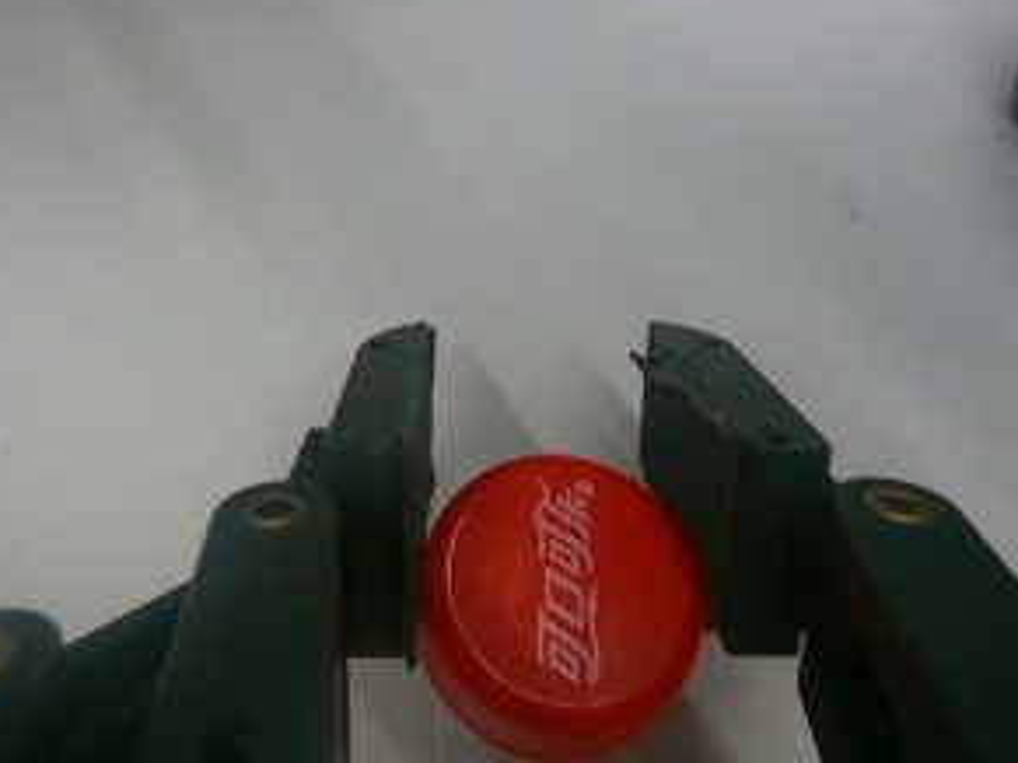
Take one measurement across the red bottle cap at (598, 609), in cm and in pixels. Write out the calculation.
Physical size ≈ 2.5 cm
Endpoints: (425, 609), (704, 609)
Size in the image = 704 - 425 = 279 px
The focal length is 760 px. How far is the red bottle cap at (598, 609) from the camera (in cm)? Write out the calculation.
Distance = focal length × physical size / size in the image = 760 × 2.5 / 279 = 6.8 cm
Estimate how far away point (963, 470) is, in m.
0.102
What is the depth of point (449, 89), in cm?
14.1
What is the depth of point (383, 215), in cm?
13.0
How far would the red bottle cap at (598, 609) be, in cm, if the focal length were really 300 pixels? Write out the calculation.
Distance = focal length × physical size / size in the image = 300 × 2.5 / 279 = 2.7 cm
